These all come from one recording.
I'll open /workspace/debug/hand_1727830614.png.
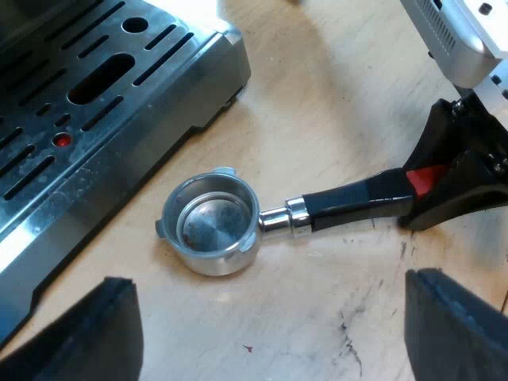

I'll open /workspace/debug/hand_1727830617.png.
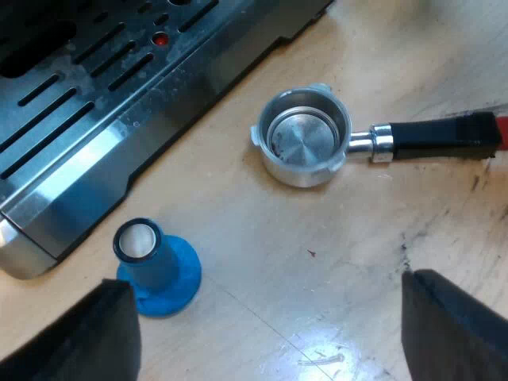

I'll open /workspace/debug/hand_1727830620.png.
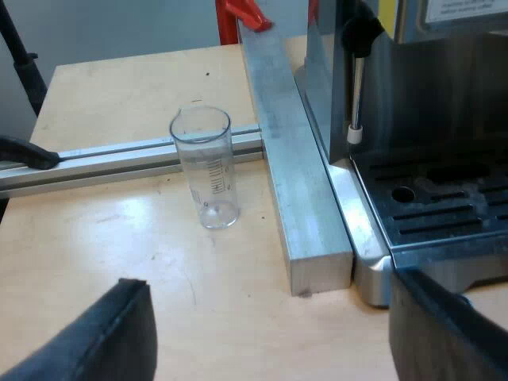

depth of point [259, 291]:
42.2 centimetres
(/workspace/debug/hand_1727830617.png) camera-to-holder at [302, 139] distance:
32.2 centimetres
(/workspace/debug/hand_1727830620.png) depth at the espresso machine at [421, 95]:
41.8 centimetres
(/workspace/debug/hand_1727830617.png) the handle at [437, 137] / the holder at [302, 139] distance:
8.9 centimetres
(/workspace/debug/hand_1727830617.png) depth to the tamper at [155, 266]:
24.6 centimetres
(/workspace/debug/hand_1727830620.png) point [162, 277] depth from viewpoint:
44.1 centimetres
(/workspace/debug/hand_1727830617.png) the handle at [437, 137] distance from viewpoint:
32.0 centimetres
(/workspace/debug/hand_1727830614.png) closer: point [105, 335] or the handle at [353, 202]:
Point [105, 335]
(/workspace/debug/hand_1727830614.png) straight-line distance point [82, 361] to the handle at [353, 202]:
23.6 centimetres
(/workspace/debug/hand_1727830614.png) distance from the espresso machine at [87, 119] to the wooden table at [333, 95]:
20.7 centimetres
